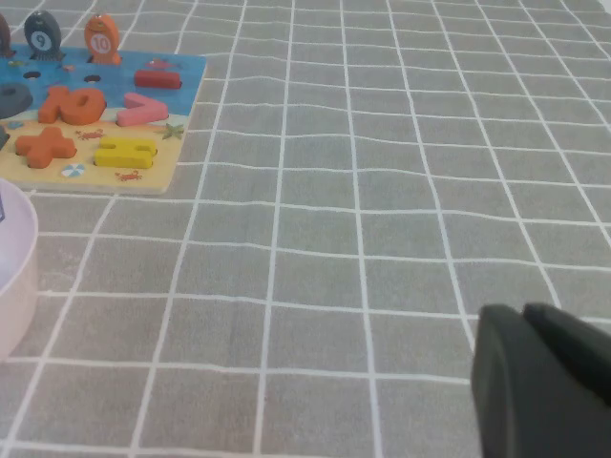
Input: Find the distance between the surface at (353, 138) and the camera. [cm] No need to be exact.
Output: 40
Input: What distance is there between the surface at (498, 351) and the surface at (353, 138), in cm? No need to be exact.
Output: 31
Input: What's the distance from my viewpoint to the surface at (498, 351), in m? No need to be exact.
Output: 0.10
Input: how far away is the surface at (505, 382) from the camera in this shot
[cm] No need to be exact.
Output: 9
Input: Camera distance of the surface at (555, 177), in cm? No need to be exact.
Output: 37
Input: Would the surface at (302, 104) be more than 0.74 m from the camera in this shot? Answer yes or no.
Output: no
